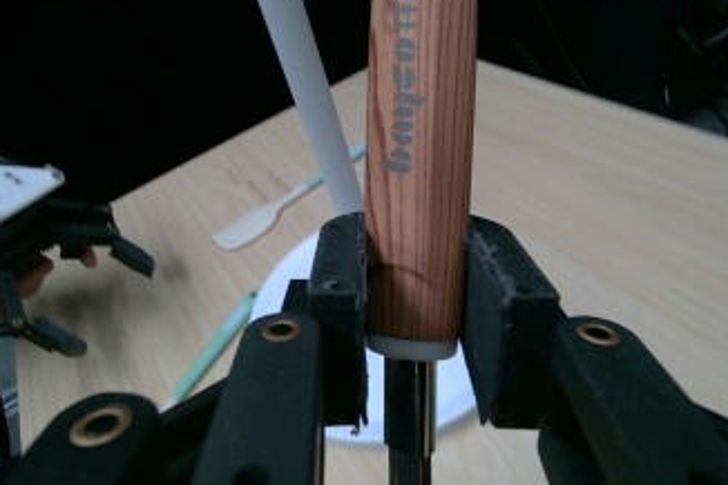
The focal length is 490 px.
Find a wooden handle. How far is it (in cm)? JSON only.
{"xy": [420, 74], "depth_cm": 8.5}
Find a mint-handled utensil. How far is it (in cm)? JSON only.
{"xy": [246, 229], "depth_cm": 47.7}
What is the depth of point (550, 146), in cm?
47.2
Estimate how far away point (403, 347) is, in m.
0.09
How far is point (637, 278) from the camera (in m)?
0.34
